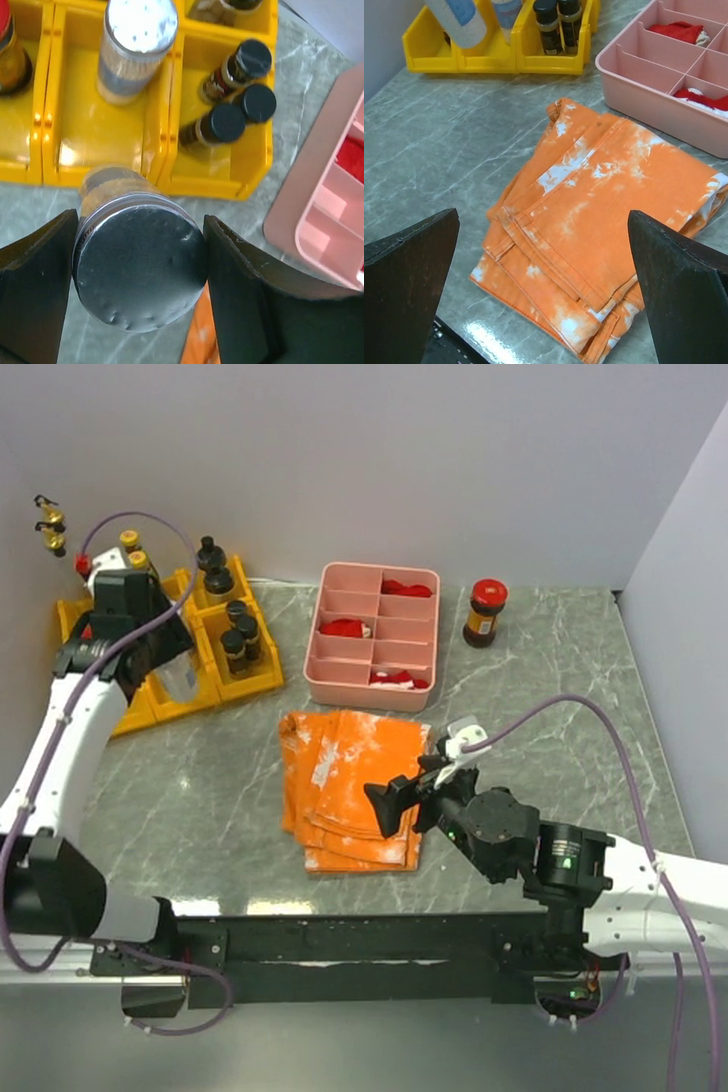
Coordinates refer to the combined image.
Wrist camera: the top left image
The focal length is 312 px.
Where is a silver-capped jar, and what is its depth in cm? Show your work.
Location: (139, 263)
Endpoints: (74, 243), (206, 258)
Apparent size = √((206 − 74)² + (258 − 243)²) = 133 px
Real size ≈ 5.5 cm
Distance = focal length × real size ÷ apparent size = 312 × 5.5 ÷ 133 = 12.9 cm
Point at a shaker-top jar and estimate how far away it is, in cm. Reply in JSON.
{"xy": [138, 38], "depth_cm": 23.7}
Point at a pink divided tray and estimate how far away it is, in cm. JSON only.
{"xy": [316, 213], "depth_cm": 38.7}
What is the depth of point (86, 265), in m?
0.120
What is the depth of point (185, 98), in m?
0.403
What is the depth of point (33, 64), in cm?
35.1
